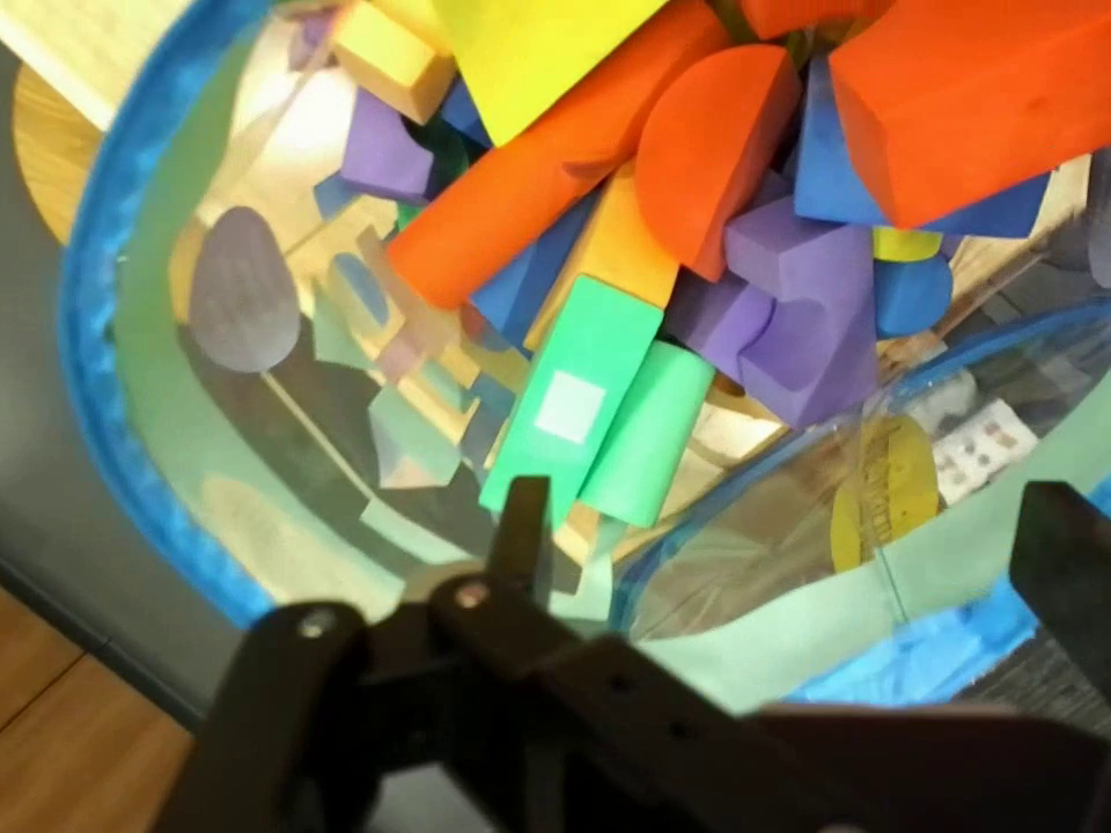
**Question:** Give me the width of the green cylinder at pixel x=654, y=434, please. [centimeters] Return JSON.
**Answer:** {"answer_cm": 3.4}

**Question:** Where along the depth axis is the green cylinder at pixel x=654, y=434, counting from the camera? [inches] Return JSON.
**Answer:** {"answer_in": 14.1}

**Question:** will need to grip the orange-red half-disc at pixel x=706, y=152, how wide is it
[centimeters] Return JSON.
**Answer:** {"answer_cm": 4.7}

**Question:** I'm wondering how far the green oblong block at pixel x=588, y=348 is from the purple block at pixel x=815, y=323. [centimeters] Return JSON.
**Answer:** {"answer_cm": 8.9}

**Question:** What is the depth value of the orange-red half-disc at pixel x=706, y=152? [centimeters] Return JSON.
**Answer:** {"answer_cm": 30.6}

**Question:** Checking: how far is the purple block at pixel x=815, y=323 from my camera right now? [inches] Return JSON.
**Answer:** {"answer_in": 12.9}

